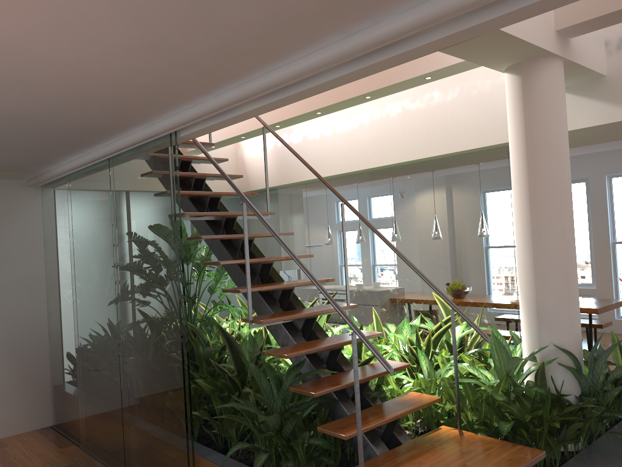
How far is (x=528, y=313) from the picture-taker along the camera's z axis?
10.3 ft

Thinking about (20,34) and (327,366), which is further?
(327,366)

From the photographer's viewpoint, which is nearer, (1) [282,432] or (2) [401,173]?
(1) [282,432]

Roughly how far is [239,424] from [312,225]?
9.84ft

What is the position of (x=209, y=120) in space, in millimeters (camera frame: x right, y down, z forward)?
(-553, -620, 2947)

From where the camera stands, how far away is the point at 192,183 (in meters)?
4.13

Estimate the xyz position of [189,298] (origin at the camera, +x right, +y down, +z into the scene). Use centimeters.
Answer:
(-105, 56, 464)

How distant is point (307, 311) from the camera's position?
10.7 ft

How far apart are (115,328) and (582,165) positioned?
7243 millimetres

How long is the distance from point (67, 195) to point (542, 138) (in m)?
3.77

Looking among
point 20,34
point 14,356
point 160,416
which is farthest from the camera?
point 14,356

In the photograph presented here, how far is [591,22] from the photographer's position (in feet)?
9.65

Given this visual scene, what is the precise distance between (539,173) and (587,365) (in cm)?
126

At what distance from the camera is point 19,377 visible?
16.3 feet

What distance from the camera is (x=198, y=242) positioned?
5254mm

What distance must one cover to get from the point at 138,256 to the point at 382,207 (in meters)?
2.49

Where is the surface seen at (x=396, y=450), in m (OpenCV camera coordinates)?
(0.43, 1.09, 2.71)

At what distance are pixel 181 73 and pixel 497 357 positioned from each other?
2.33 m

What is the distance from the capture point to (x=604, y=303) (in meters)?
6.21

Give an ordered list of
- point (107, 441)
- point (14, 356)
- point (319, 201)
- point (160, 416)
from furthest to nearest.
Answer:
point (319, 201)
point (14, 356)
point (107, 441)
point (160, 416)

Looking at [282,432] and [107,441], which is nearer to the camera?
[282,432]

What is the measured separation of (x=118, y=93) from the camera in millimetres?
2515

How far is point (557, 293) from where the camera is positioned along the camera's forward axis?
3.05 metres
